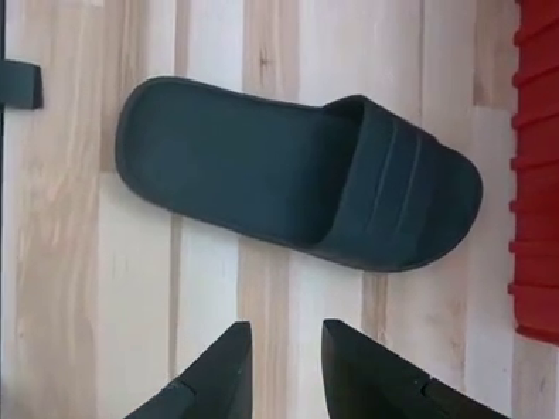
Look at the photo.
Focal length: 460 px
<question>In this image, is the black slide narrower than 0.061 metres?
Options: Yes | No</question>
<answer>No</answer>
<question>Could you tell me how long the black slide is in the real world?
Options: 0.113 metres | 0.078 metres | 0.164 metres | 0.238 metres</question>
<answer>0.238 metres</answer>
